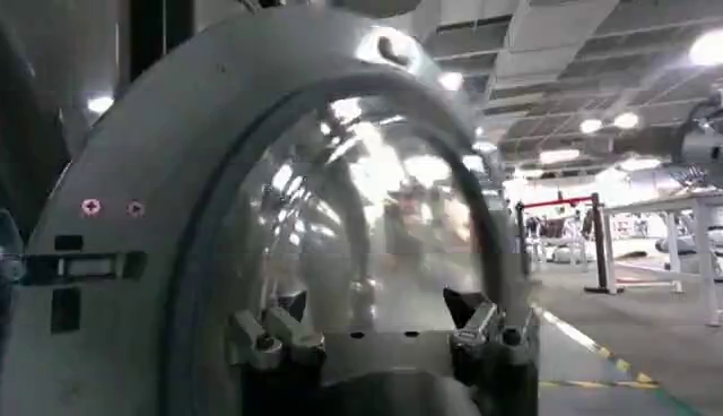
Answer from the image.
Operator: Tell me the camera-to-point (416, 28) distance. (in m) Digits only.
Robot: 5.11
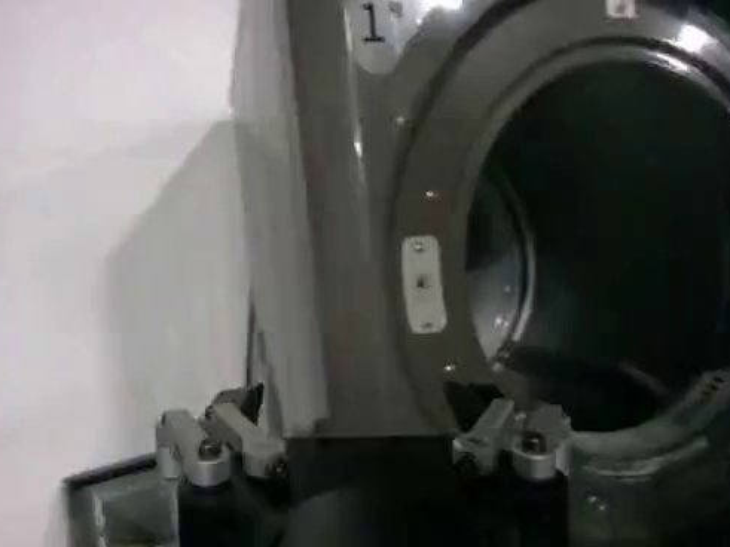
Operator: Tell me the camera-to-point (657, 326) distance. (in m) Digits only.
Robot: 0.62
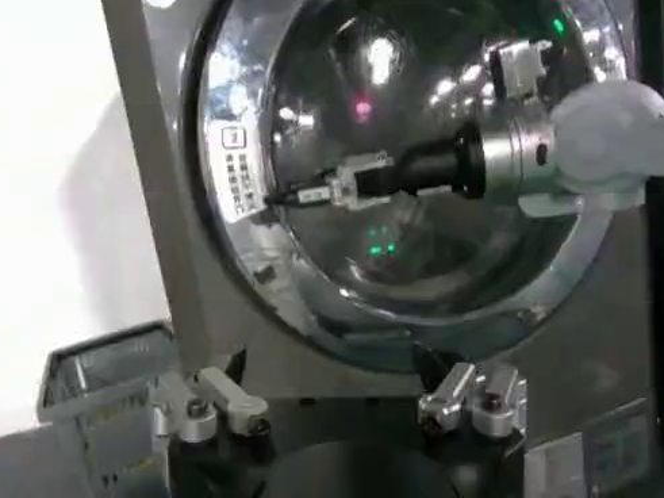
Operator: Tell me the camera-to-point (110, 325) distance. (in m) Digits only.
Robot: 1.12
